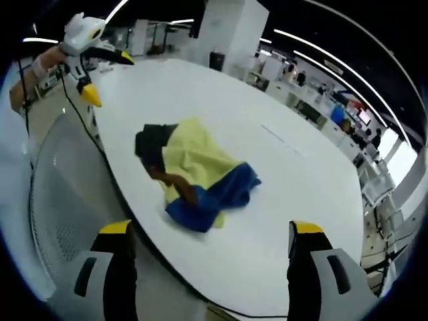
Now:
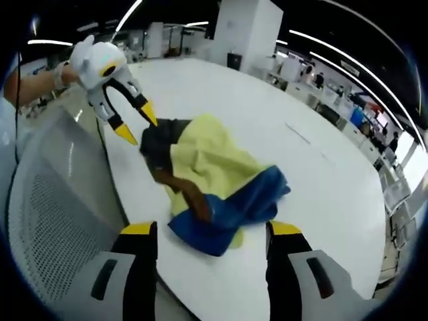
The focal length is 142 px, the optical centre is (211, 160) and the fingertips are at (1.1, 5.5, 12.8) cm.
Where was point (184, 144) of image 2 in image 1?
[173, 146]
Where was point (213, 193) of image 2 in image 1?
[198, 185]
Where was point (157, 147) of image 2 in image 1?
[150, 149]
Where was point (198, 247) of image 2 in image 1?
[188, 225]
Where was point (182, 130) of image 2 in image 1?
[171, 134]
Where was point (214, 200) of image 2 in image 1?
[199, 190]
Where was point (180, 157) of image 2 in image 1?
[171, 157]
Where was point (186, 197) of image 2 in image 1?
[178, 188]
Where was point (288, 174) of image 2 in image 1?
[259, 169]
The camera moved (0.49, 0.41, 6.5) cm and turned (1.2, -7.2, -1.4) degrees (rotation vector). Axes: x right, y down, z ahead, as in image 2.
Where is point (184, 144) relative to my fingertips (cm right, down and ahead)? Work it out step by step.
Same point in image 1: (173, 146)
Lens distortion: small
With the camera's turn undone = (173, 146) rotated by (-1.2, 7.2, 1.4) degrees = (192, 149)
Parallax in x = 192 - 184 = 8 px, too small to triangulate
Depth by eye ≈ 26.8 cm
Right of the camera = (x - centre x) × depth / focal length = (184 - 211) × 26.8 / 142 = -5.1 cm
Down from the camera = (y - centre y) × depth / focal length = (144 - 160) × 26.8 / 142 = -3.0 cm
From the fingertips = (right, down, depth) - fingertips = (-5.1, -3.0, 26.8) - (1.1, 5.5, 12.8) = (-6.2, -8.5, 14.0) cm
Between the fingers? no
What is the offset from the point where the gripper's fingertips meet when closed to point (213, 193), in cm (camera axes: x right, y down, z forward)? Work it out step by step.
Same point in image 1: (198, 185)
Lens distortion: small
With the camera's turn undone = (198, 185) rotated by (-1.2, 7.2, 1.4) degrees = (215, 188)
Parallax in y = 188 - 193 = -5 px, too small to triangulate
Depth by eye ≈ 21.2 cm
Right of the camera = (x - centre x) × depth / focal length = (213 - 211) × 21.2 / 142 = 0.3 cm
Down from the camera = (y - centre y) × depth / focal length = (193 - 160) × 21.2 / 142 = 4.9 cm
From the fingertips = (right, down, depth) - fingertips = (0.3, 4.9, 21.2) - (1.1, 5.5, 12.8) = (-0.8, -0.6, 8.4) cm
Between the fingers? no
